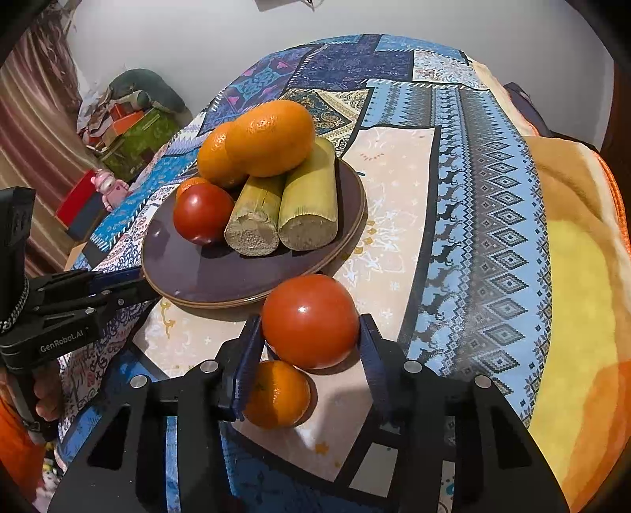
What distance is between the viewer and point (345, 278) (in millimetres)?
145

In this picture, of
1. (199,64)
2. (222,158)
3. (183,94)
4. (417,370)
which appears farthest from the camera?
(183,94)

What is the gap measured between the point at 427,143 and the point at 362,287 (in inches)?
5.87

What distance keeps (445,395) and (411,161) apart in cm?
17.7

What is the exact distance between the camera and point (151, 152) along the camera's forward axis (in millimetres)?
920

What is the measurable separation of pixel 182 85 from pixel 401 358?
5.718ft

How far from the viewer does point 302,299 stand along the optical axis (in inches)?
3.96

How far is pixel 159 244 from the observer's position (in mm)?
185

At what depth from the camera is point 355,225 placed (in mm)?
152

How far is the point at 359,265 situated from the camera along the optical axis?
0.485 ft

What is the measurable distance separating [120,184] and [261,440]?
107.6cm

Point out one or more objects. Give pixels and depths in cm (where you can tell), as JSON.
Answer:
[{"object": "pink toy", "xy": [109, 190], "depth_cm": 70.0}, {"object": "dark purple plate", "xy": [205, 276], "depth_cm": 16.4}, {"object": "small mandarin", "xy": [278, 395], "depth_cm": 9.2}, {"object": "orange-yellow blanket", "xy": [572, 276]}]

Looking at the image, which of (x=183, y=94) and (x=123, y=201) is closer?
(x=123, y=201)

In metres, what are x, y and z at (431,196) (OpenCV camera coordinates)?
(0.087, -0.046, 0.153)

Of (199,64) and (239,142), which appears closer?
(239,142)

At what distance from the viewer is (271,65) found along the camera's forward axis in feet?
1.326

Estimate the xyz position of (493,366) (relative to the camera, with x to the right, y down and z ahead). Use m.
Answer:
(0.092, 0.052, 0.086)

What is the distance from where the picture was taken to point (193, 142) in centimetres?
42.6
